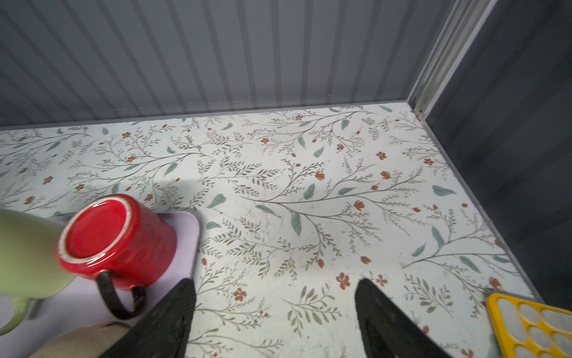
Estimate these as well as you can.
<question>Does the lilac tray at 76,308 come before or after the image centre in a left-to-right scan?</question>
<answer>before</answer>
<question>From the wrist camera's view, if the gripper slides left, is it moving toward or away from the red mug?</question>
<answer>toward</answer>
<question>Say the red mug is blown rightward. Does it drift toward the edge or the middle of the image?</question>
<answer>the middle</answer>
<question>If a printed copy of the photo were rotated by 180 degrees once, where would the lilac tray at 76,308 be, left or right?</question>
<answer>right</answer>
